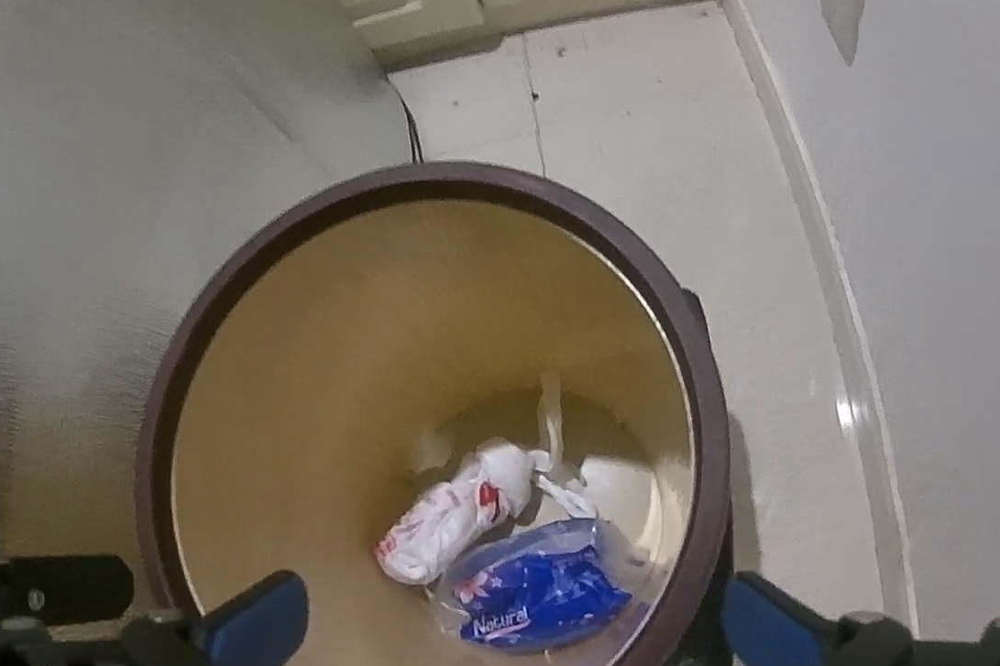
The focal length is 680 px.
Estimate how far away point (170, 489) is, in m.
0.277
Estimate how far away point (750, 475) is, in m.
0.720
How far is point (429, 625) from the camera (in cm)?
44.0
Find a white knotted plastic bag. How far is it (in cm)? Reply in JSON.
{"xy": [457, 514], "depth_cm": 45.7}
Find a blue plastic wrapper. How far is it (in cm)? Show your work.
Location: (540, 592)
Endpoints: (464, 616), (605, 567)
Size in the image = sqrt((605 - 464)^2 + (616 - 567)^2) = 149 px
True size ≈ 10.0 cm
Distance from the camera = focal length * true size / size in the image = 680 * 10.0 / 149 = 45.6 cm
